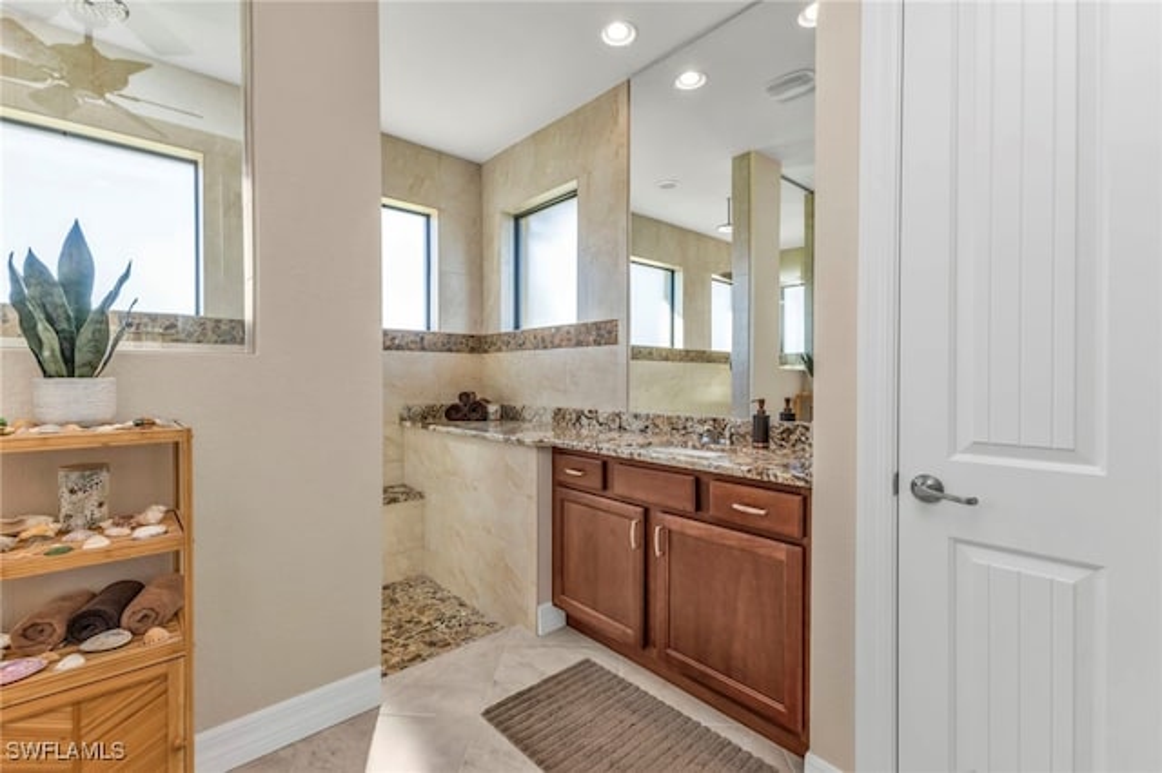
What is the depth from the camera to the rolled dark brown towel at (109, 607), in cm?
122.9
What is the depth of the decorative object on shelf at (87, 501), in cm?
127.0
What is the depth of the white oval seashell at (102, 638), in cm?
116.8
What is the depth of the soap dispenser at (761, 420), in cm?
214.3
